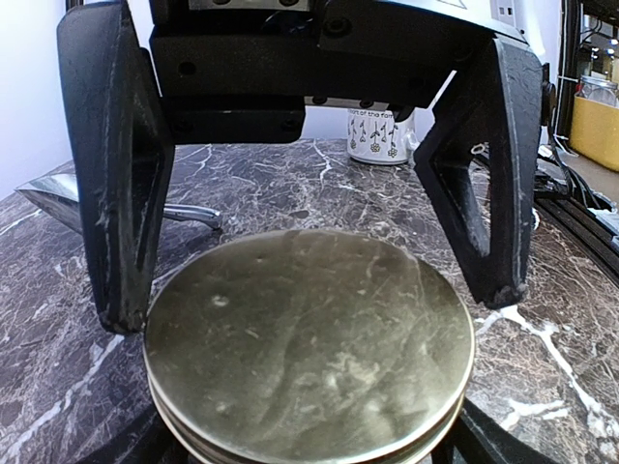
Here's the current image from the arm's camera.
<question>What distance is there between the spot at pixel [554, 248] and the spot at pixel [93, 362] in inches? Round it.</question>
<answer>13</answer>
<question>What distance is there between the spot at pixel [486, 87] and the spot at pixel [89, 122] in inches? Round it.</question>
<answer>4</answer>
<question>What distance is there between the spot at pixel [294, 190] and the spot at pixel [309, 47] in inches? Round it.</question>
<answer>9</answer>
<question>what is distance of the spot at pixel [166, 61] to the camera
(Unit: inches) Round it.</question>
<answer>3</answer>
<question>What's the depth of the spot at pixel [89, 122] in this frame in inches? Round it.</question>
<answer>2</answer>
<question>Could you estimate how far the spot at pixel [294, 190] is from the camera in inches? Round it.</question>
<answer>13</answer>
